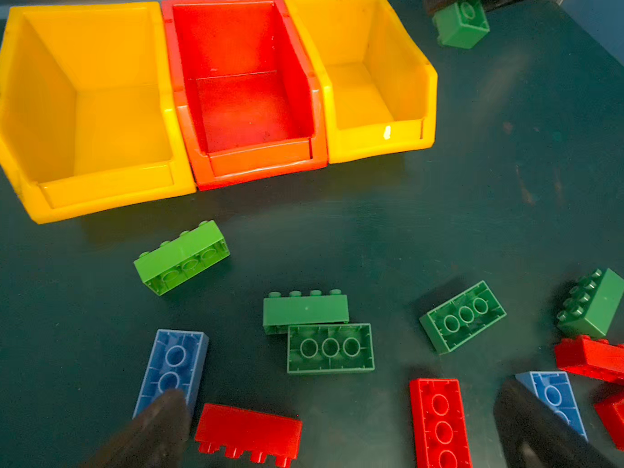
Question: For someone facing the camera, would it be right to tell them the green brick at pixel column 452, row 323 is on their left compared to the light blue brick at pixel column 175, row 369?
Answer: Yes

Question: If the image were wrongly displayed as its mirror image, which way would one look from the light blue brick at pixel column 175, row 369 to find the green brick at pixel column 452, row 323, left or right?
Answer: Left

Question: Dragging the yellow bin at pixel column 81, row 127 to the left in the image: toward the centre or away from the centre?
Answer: Away from the centre

